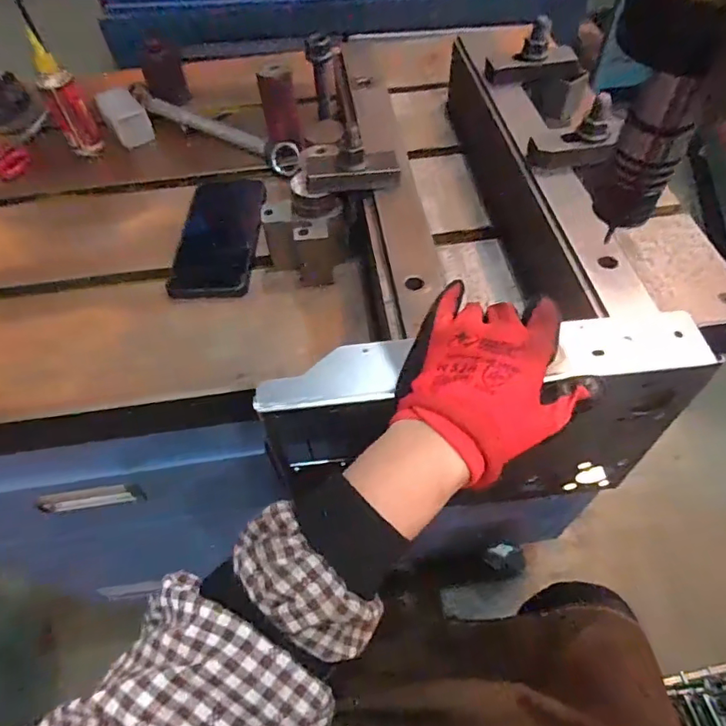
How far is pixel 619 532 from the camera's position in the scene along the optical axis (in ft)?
3.72

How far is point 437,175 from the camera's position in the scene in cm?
59.2

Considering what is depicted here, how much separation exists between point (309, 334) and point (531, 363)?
0.762ft

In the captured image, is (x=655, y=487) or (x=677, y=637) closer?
(x=677, y=637)

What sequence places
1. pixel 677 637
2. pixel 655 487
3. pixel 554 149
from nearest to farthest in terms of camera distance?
pixel 554 149 < pixel 677 637 < pixel 655 487

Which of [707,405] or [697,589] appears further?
[707,405]

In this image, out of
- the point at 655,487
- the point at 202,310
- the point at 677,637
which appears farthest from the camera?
the point at 655,487

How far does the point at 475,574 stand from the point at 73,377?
2.841ft

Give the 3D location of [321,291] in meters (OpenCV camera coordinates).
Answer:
(-0.040, -0.070, 0.496)

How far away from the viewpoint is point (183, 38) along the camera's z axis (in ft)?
3.08

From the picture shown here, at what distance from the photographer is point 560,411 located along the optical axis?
305 mm

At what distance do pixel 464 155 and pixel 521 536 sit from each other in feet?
2.26

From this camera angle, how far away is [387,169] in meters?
0.44

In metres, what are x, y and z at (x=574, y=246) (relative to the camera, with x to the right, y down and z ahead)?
(0.166, -0.092, 0.401)

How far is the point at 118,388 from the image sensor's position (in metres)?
0.46

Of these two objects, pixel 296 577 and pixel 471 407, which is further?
pixel 471 407

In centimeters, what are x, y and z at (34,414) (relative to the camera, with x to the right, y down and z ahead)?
(-29.3, 4.6, 45.4)

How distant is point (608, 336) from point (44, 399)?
18.42 inches

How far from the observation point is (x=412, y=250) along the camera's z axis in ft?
1.33

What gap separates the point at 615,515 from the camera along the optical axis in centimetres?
114.4

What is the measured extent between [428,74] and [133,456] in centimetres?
65.0

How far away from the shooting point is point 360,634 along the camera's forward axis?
10.36 inches

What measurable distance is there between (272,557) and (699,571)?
120.7 centimetres
